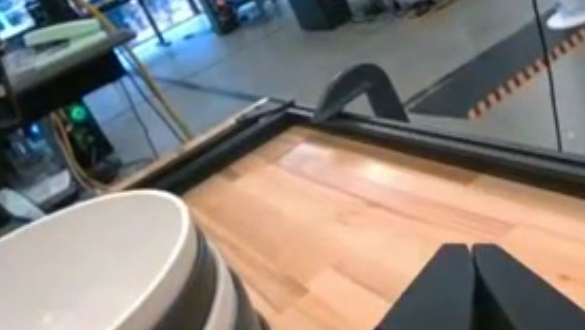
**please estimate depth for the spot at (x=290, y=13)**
about 219.4 inches

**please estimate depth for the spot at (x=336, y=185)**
about 24.4 inches

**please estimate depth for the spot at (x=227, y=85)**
about 179.2 inches

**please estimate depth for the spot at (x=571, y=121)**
about 89.6 inches

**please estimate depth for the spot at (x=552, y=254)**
about 15.1 inches

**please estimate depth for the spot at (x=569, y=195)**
about 16.9 inches

